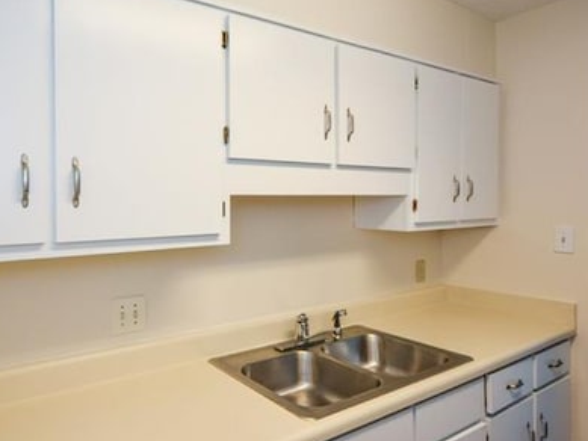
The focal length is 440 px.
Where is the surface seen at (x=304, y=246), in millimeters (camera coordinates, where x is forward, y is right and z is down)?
(1980, 35, 112)

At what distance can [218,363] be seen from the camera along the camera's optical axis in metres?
1.57

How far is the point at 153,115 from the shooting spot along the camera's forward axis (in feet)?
3.74

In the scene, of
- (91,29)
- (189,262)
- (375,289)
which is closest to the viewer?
(91,29)

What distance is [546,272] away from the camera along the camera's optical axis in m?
2.47

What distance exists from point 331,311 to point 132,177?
3.98 ft

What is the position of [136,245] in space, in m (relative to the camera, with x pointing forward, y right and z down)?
(1.16, -0.43, 0.07)

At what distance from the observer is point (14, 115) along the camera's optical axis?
918mm

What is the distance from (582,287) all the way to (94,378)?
7.30 feet

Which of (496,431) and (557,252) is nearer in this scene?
(496,431)

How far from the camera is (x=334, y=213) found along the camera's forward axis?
210cm

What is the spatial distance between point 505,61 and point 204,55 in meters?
2.01

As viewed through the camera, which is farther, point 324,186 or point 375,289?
point 375,289

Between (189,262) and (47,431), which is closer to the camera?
(47,431)

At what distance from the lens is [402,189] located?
6.31 feet

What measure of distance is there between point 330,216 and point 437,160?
20.9 inches

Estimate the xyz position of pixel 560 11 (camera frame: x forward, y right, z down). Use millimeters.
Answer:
(2385, 1326, -1070)

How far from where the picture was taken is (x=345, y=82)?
162 cm

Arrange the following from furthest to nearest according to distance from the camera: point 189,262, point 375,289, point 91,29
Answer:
point 375,289, point 189,262, point 91,29

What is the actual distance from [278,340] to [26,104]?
1306 millimetres

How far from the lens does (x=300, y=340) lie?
6.05 feet

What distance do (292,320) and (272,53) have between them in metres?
1.09

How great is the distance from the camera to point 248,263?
1.78 m
